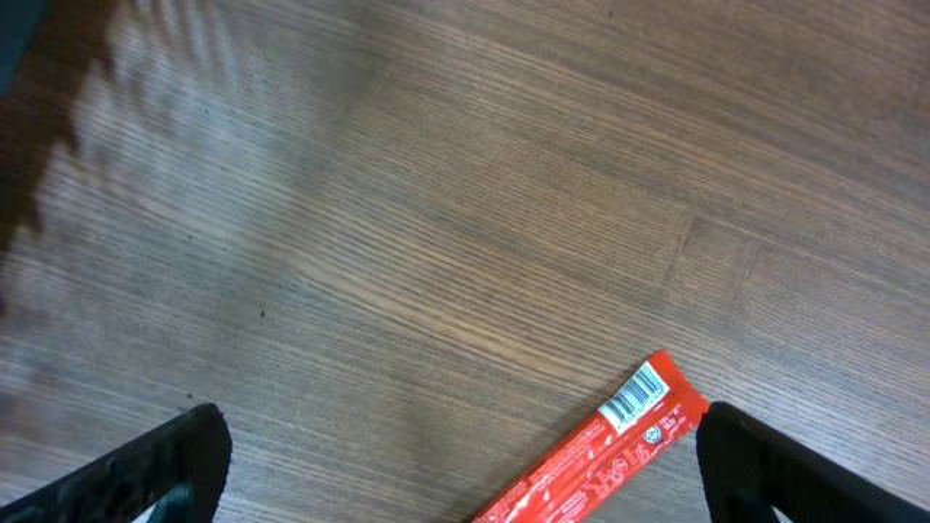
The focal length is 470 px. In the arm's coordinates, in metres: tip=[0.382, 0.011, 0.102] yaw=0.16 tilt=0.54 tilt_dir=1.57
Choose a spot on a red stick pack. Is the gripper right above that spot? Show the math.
Red stick pack: pixel (657, 407)
Spot straight below the gripper: (438, 357)
Offset right in the picture ≈ 0.098 m
Offset up in the picture ≈ -0.022 m
Picture right, in the arm's axes = (cos(yaw), sin(yaw)) = (cos(0.16), sin(0.16)) = (0.987, 0.159)
Picture up, in the arm's axes = (-sin(yaw), cos(yaw)) = (-0.159, 0.987)
Move = offset right · picture right + offset up · picture up = 0.098 · (0.987, 0.159) + (-0.022) · (-0.159, 0.987) = (0.100, -0.006) m
New position = tip + move = (0.382, 0.011) + (0.100, -0.006) = (0.482, 0.005) m
Distance to move = √(0.100² + (-0.006)²) = 0.100 m
Lined up (within 0.02 m)? 0.100 ≥ 0.02, so no
